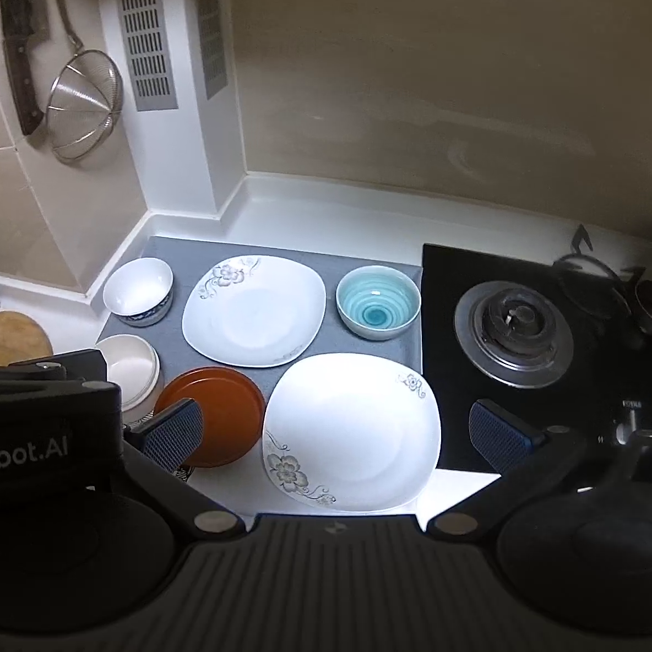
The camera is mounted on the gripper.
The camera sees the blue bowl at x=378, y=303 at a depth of 62.5 centimetres.
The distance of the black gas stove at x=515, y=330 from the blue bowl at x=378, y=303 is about 21.1 centimetres.
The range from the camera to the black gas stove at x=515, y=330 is 56.2 centimetres.
